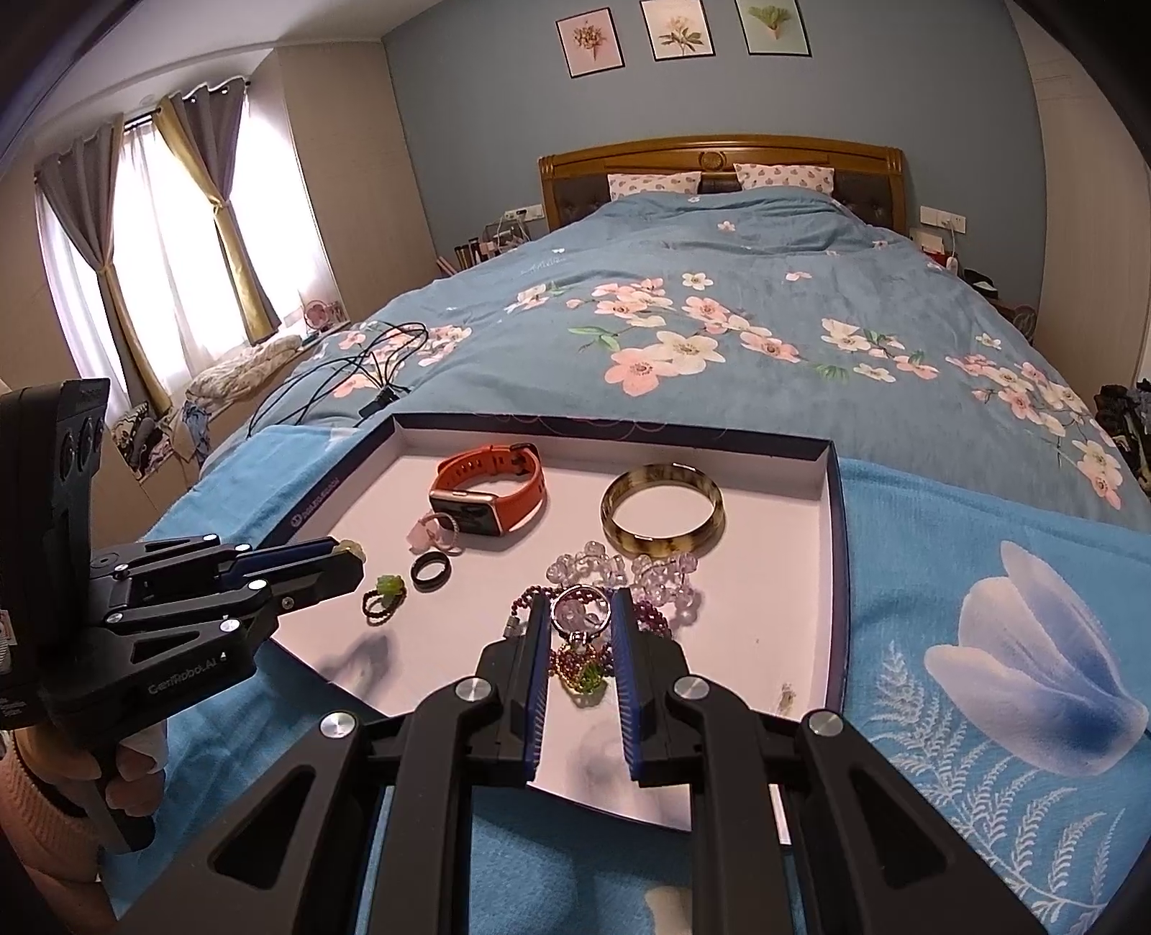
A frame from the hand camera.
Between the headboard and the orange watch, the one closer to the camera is the orange watch.
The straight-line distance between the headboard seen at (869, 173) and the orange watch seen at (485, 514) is 2.144 meters.
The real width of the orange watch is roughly 0.063 meters.
